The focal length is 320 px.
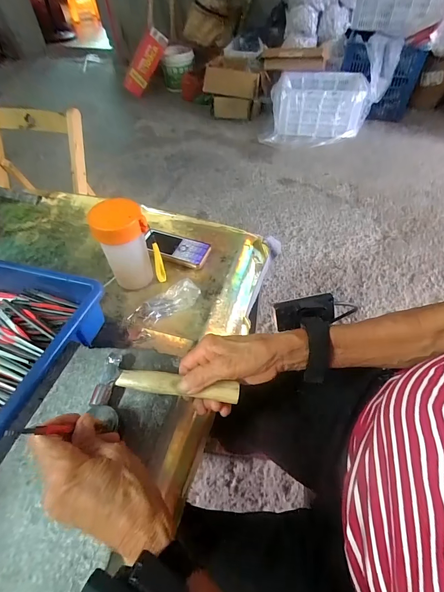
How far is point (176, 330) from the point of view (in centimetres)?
45.9

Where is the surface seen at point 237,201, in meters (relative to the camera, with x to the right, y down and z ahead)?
(0.076, -0.474, 1.577)

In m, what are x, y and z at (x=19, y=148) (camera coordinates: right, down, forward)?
(-1.042, -0.764, 1.626)

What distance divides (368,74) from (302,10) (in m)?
0.582

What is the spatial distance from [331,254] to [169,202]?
80.4cm

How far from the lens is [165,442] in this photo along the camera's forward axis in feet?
1.059

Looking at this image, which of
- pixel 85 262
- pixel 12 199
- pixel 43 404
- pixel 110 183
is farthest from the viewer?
pixel 110 183

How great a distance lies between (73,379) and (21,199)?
492 mm

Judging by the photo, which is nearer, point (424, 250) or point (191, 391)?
point (191, 391)

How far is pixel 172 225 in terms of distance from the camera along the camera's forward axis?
60.6 cm

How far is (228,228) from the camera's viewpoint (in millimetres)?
592

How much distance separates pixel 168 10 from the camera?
2126 mm

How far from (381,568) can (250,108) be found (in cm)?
242.0

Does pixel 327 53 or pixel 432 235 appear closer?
pixel 432 235

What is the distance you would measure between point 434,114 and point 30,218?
253.1 cm

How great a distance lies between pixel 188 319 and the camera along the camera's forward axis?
1.552 ft

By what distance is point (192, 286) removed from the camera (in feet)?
1.600

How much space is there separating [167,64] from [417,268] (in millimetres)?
2173

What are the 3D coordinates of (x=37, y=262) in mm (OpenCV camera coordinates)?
(-319, -59, 545)

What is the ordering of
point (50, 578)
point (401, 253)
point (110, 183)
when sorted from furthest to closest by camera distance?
point (110, 183)
point (401, 253)
point (50, 578)

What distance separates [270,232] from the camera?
1.440m

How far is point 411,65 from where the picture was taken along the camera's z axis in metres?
1.948

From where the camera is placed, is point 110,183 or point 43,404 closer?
point 43,404
